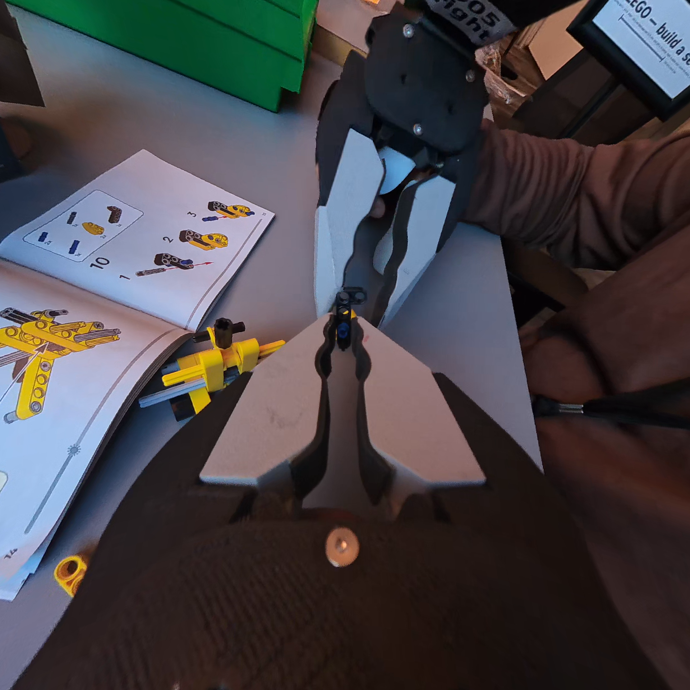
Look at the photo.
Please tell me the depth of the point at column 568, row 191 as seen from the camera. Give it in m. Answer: 0.299m
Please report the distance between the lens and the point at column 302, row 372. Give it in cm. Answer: 9.5cm
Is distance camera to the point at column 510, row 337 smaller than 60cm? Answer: yep
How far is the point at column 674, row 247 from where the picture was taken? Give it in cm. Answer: 22.3cm
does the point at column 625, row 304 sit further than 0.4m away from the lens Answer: nope
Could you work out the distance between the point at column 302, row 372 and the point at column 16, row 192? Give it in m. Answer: 0.211m
